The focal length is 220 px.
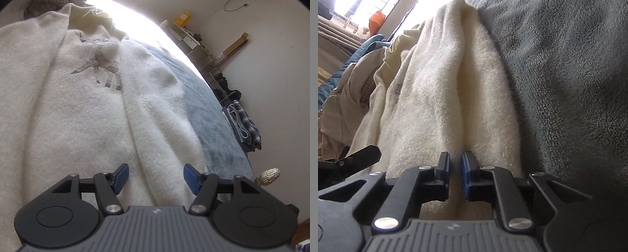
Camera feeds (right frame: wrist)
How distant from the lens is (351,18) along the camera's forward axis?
8.426 ft

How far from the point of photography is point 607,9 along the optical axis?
0.381 ft

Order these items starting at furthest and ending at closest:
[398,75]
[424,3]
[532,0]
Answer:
[424,3] → [398,75] → [532,0]

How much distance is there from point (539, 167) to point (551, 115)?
0.031 m

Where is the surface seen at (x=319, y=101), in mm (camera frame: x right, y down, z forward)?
(-842, -118, 1036)

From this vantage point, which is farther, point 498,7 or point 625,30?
point 498,7

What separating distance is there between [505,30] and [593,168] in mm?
166

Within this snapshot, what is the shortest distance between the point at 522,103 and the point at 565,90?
0.034 metres

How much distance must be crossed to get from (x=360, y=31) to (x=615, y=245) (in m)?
2.941

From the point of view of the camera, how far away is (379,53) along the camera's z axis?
2.117 feet

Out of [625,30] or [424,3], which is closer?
[625,30]

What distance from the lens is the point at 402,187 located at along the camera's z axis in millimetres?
77

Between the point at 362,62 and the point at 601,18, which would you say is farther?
the point at 362,62

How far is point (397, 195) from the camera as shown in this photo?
2.78 inches

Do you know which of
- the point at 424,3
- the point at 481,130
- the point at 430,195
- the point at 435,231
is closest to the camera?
the point at 435,231

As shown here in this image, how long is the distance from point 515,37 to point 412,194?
0.570 ft

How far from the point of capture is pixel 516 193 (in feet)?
0.249

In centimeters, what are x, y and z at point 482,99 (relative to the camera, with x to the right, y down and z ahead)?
(0.7, -2.1, 17.9)

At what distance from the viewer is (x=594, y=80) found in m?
0.112

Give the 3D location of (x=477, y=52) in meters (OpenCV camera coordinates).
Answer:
(0.005, -0.074, 0.222)

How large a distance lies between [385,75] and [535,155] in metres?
0.533

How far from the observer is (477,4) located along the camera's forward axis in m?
0.329

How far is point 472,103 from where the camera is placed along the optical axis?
184mm
